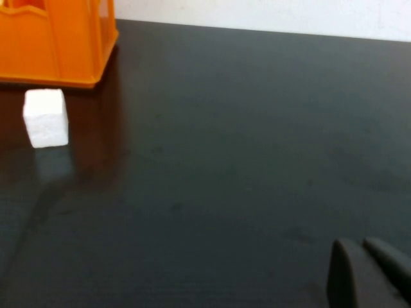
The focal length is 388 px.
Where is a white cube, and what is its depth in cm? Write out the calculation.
Position in the image: (45, 118)
Edge pixels: (42, 89), (48, 146)
Size in pixels = sqrt((48 - 42)^2 + (146 - 89)^2) = 57 px
Actual size ≈ 4.7 cm
Distance from the camera = focal length * actual size / size in pixels = 388 * 4.7 / 57 = 32.0 cm
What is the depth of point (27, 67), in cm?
37.3
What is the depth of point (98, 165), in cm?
30.8
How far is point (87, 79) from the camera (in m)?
0.387
